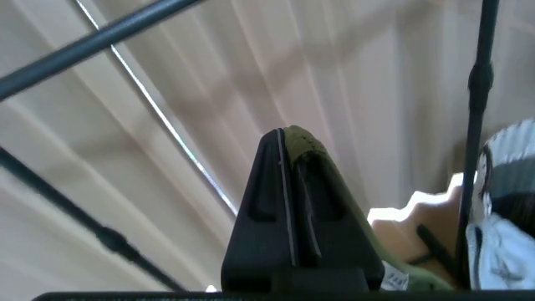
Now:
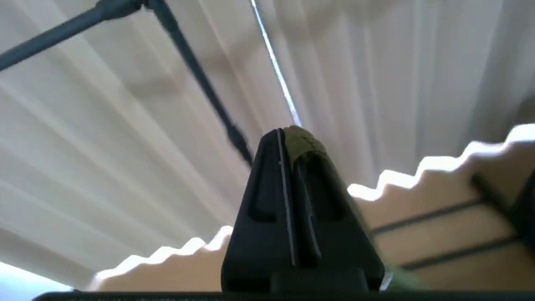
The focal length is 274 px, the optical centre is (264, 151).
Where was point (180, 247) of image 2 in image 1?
out of view
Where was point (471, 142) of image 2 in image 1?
[415, 192]
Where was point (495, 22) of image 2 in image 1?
[400, 85]
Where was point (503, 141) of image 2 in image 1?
[444, 189]
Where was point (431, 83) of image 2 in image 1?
[356, 141]
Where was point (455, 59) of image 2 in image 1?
[372, 119]
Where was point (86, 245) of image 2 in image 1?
out of view
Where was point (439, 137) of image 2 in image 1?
[379, 190]
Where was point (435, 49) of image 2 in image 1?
[351, 111]
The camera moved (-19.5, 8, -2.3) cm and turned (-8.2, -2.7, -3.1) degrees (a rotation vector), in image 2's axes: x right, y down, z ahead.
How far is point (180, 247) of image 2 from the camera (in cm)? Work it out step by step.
Same point in image 1: out of view, so can't triangulate
Depth ≈ 132.5 cm
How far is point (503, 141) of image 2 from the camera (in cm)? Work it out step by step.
Same point in image 1: (444, 189)
Lens distortion: small
Corrected for the turn = (444, 189) rotated by (8.2, 2.7, 3.1) degrees = (459, 160)
Shift in x = 459 - 503 = -44 px
Pixels from centre = 459 - 264 = 195 px
Depth = (focal length * move right - pixels from centre * move ahead) / shift = (274 * (-19.5) - 195 * (-2.3)) / (-44) = (-5343 - (-448.5)) / (-44) = -4894.5 / (-44) = 111.2 cm
